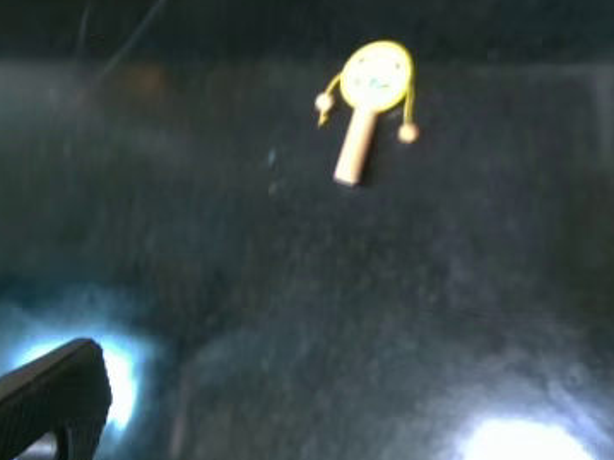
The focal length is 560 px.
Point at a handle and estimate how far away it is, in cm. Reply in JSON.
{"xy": [361, 129], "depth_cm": 37.3}
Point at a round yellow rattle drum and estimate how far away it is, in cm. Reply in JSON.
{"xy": [375, 76], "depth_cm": 38.4}
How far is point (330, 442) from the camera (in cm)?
34.3
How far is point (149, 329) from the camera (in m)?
0.418
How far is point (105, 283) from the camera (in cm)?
44.8
